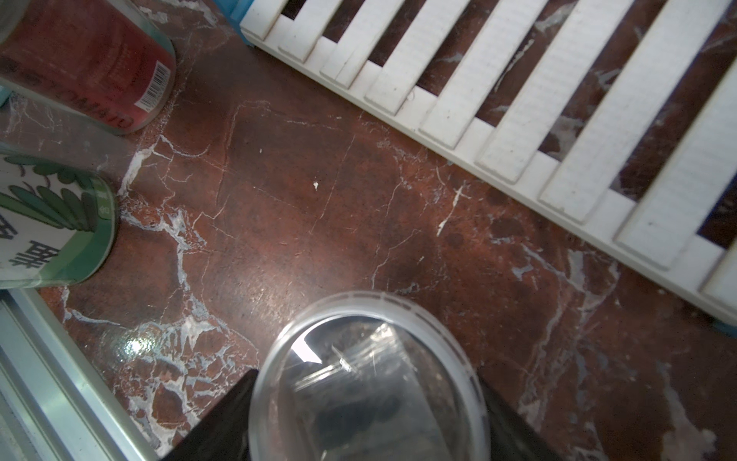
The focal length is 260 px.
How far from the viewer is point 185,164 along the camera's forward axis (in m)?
0.177

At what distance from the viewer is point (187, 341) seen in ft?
0.526

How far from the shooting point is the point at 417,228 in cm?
13.9

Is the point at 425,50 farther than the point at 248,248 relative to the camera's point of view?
No

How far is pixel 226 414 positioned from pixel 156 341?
5.22 inches

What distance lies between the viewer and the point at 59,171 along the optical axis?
0.162 m

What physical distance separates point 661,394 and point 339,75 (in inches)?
7.87

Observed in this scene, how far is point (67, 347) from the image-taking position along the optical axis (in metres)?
0.180

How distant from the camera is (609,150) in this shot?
0.351ft

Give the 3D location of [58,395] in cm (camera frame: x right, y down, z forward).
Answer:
(-20.6, 10.4, 17.6)

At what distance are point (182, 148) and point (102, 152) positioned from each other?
7.3cm

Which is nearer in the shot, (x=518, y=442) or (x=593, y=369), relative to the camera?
(x=518, y=442)

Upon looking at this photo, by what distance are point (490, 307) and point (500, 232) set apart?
0.114 ft

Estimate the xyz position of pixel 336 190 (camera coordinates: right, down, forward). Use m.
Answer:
(-0.014, -0.023, 0.151)

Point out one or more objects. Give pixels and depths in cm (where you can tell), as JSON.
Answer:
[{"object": "marble floor", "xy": [303, 208], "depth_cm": 15.4}, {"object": "lidded seed container", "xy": [367, 383]}]

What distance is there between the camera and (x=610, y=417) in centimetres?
11.2

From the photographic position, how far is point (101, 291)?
7.07 inches

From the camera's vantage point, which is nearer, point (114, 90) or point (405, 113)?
point (405, 113)
